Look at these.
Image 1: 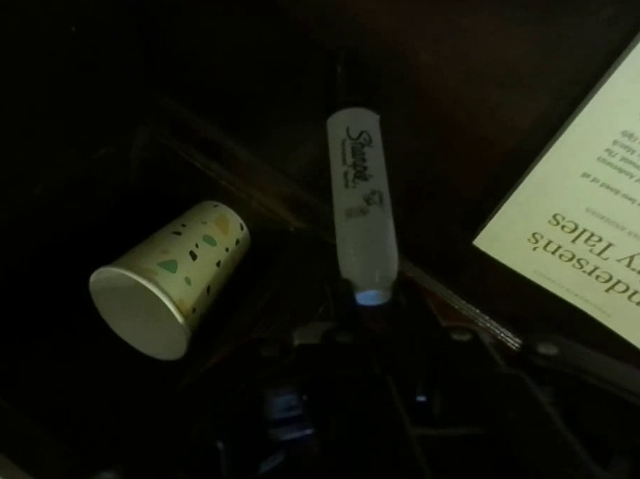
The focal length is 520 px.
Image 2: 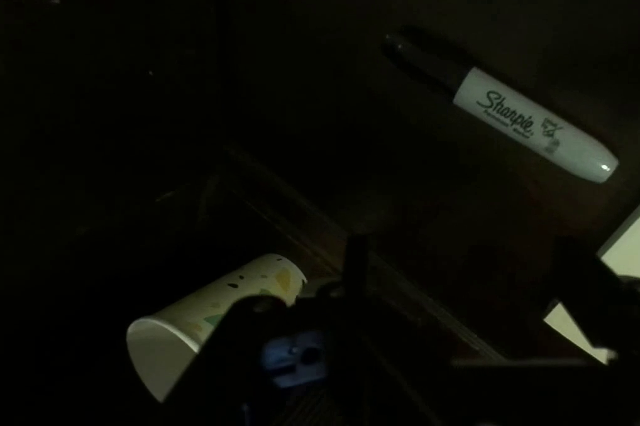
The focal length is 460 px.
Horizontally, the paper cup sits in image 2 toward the left.
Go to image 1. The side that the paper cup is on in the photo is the left.
